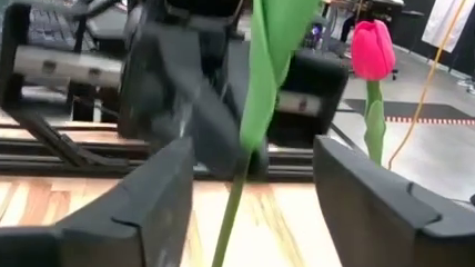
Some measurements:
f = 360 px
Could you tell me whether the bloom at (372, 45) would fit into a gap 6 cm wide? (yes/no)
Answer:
Yes.
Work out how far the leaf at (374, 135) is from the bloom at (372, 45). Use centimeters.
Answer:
Roughly 7.9 cm.
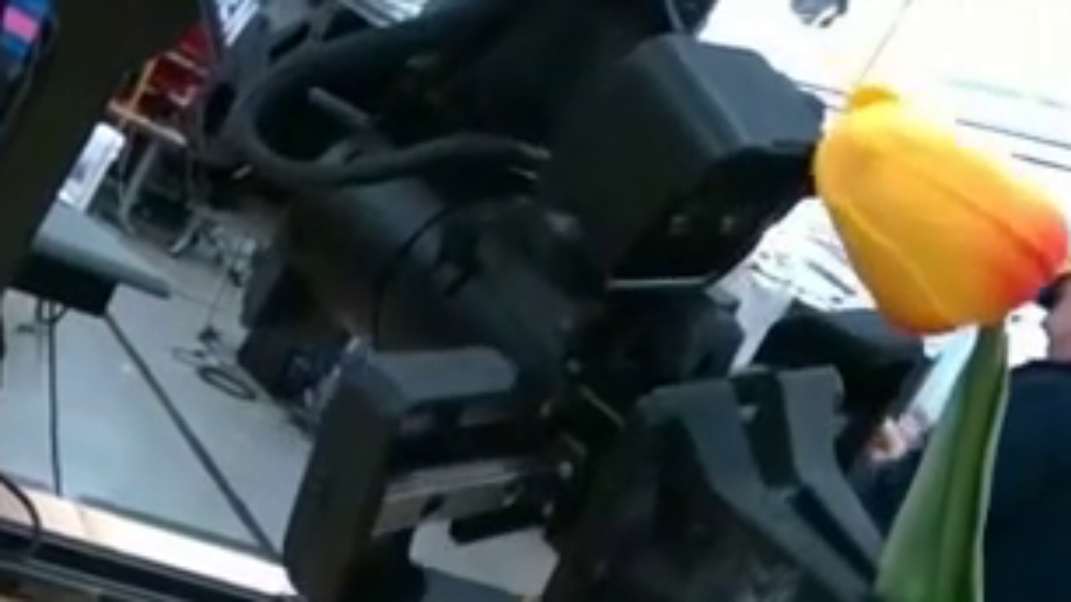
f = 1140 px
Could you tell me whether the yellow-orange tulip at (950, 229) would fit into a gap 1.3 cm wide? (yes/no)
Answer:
No.
